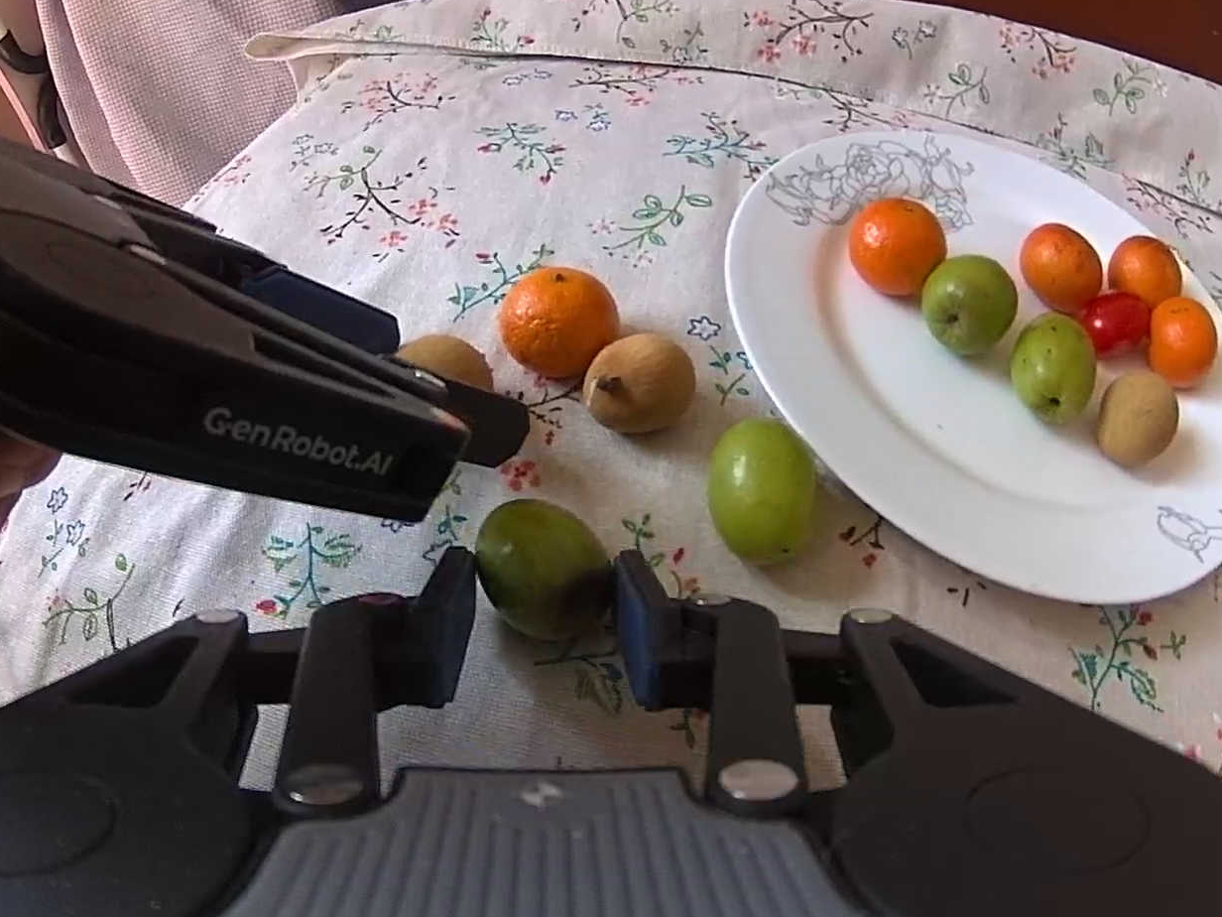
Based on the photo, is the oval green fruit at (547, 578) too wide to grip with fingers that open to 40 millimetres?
No.

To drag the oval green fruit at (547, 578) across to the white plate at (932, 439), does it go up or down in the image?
up

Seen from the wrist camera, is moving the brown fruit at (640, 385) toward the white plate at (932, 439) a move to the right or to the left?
right

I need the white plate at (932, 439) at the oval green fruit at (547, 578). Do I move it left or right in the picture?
left

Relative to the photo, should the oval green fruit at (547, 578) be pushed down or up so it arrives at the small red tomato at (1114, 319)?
up

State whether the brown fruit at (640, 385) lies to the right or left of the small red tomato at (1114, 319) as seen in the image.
left

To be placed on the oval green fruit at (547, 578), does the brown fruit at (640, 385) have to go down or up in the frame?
down

